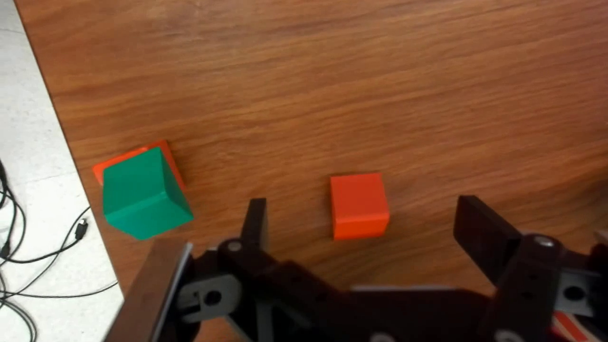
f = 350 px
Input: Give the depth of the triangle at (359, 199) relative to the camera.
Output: 19.2 cm
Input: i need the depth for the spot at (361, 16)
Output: 17.9 cm
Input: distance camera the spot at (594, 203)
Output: 21.1 cm
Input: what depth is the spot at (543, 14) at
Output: 18.2 cm
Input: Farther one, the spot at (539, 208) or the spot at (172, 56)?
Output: The spot at (539, 208)
